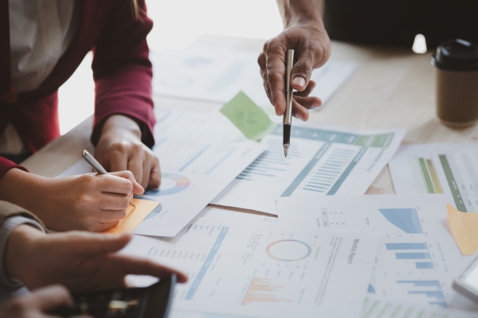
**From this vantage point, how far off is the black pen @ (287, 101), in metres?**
Around 0.982m.

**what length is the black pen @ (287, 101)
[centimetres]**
13.5cm.

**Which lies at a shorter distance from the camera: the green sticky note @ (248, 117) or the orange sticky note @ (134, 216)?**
Going with the orange sticky note.

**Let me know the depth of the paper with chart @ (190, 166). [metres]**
Its depth is about 1.025m.

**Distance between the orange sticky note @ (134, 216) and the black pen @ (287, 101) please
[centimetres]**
Estimated: 24.2cm.

